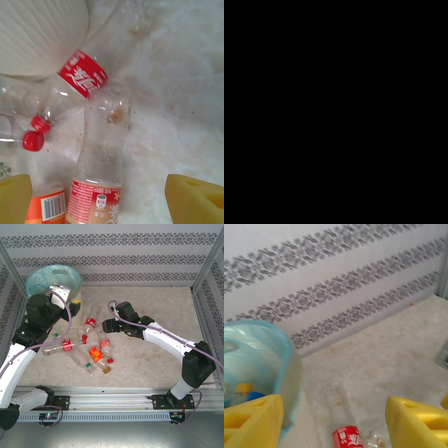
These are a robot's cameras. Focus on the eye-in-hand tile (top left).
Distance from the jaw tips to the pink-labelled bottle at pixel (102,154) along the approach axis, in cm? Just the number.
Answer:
14.5
